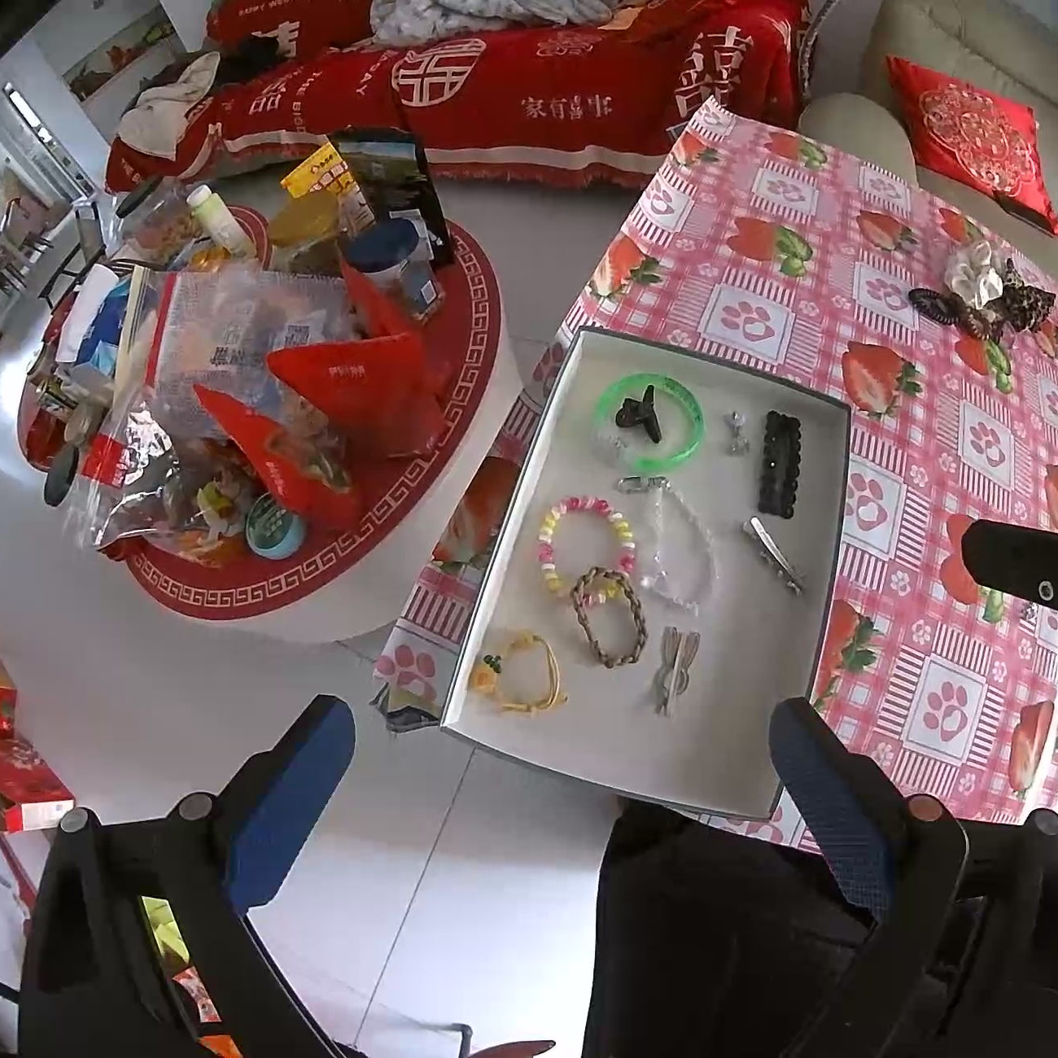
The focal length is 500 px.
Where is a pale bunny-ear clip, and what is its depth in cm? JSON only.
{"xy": [674, 668], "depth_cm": 31.2}
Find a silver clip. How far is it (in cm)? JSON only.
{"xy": [773, 557], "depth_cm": 32.1}
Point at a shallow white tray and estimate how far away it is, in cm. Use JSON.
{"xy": [828, 521], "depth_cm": 31.5}
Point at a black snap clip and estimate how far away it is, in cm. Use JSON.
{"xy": [780, 473], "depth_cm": 33.5}
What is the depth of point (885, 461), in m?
0.34
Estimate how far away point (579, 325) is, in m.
0.37
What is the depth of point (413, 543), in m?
0.64
